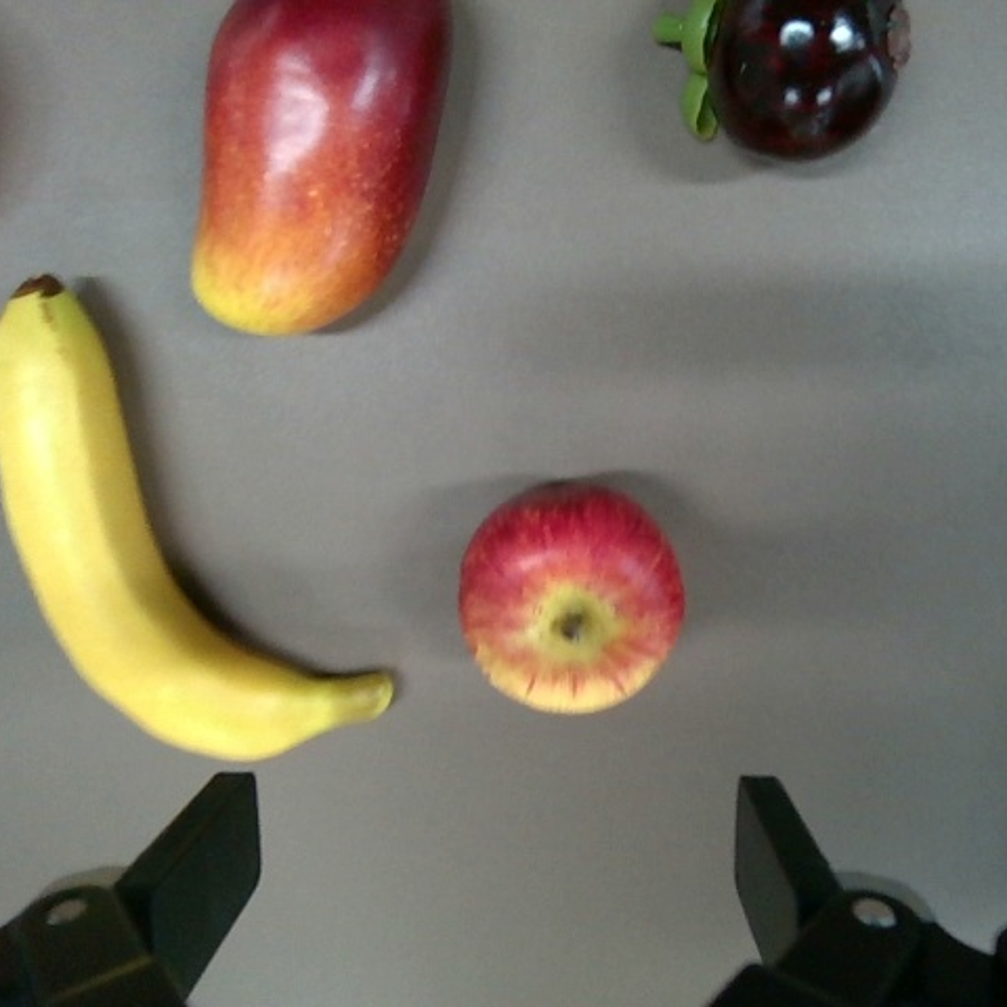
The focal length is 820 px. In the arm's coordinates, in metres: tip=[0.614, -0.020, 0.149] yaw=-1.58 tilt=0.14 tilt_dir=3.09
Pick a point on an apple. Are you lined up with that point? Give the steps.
Apple: pixel (573, 598)
Where the gripper would land: (516, 645)
Gap right in the picture ≈ 0.018 m
Gap up in the picture ≈ 0.014 m
Picture right, in the arm's axes = (cos(yaw), sin(yaw)) = (cos(-1.58), sin(-1.58)) = (-0.009, -1.000)
Picture up, in the arm's axes = (-sin(yaw), cos(yaw)) = (1.000, -0.009)
Move = gap right × picture right + gap up × picture up = 0.018 × (-0.009, -1.000) + 0.014 × (1.000, -0.009) = (0.014, -0.018) m
Target = tip + move = (0.614, -0.020) + (0.014, -0.018) = (0.628, -0.038) m
Length of the move = √(0.014² + (-0.018)²) = 0.023 m
Lined up (within 0.02 m)? 0.023 ≥ 0.02, so no
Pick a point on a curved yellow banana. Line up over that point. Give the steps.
Curved yellow banana: pixel (101, 565)
Where the gripper would land: (516, 645)
Gap right in the picture ≈ -0.142 m
Gap up in the picture ≈ 0.021 m
Picture right, in the arm's axes = (cos(yaw), sin(yaw)) = (cos(-1.58), sin(-1.58)) = (-0.009, -1.000)
Picture up, in the arm's axes = (-sin(yaw), cos(yaw)) = (1.000, -0.009)
Move = gap right × picture right + gap up × picture up = -0.142 × (-0.009, -1.000) + 0.021 × (1.000, -0.009) = (0.022, 0.142) m
Target = tip + move = (0.614, -0.020) + (0.022, 0.142) = (0.636, 0.122) m
Length of the move = √(0.022² + 0.142²) = 0.144 m
Lined up before moving (within 0.02 m)? 0.144 ≥ 0.02, so no
